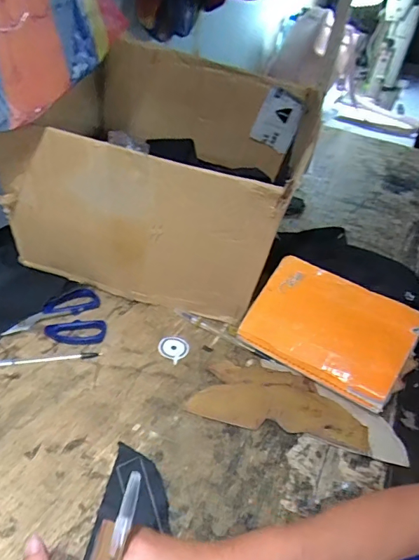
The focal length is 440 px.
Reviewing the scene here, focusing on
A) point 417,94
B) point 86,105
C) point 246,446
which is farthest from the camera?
point 417,94

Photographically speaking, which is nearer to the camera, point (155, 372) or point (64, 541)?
point (64, 541)

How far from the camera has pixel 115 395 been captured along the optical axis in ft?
1.66

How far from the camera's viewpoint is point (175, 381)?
535 millimetres

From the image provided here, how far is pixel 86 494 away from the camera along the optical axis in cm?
40.9

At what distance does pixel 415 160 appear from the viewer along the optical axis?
116.7 centimetres

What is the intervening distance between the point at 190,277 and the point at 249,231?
0.11 meters

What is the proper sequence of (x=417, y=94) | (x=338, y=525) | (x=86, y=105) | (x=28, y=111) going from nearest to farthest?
(x=338, y=525) < (x=28, y=111) < (x=86, y=105) < (x=417, y=94)

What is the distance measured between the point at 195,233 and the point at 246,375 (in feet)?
0.61

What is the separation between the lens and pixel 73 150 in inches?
18.94

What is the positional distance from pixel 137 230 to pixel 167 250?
0.147ft

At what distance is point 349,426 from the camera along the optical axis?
505mm

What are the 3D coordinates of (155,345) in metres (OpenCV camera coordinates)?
(-0.072, 0.088, 0.578)

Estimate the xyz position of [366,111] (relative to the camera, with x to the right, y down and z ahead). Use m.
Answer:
(0.512, -0.546, 1.481)

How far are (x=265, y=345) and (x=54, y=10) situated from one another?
44.1cm

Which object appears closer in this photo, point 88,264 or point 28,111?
point 28,111

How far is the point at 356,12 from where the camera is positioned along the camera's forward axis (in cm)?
145.1

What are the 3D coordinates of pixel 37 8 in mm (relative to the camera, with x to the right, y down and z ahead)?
(-159, -249, 409)

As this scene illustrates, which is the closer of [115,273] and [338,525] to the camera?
[338,525]

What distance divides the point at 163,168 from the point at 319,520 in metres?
0.36

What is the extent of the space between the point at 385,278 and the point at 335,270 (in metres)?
0.07

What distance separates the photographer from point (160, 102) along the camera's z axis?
0.75m

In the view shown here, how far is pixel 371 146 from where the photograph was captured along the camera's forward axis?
48.78 inches
